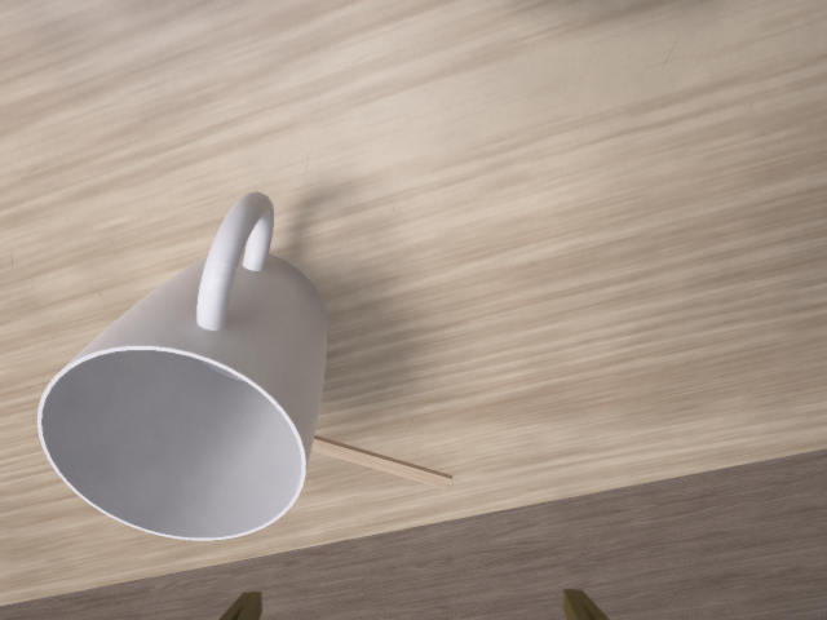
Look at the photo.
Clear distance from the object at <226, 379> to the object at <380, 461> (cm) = 3.0
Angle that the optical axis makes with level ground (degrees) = 61
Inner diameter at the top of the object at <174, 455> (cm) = 9.3
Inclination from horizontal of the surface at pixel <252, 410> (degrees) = 83
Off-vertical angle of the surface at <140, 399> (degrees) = 4
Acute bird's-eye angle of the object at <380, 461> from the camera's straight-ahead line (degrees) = 70
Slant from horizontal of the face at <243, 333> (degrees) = 88
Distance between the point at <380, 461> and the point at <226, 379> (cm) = 10.7
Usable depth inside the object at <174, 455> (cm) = 9.5
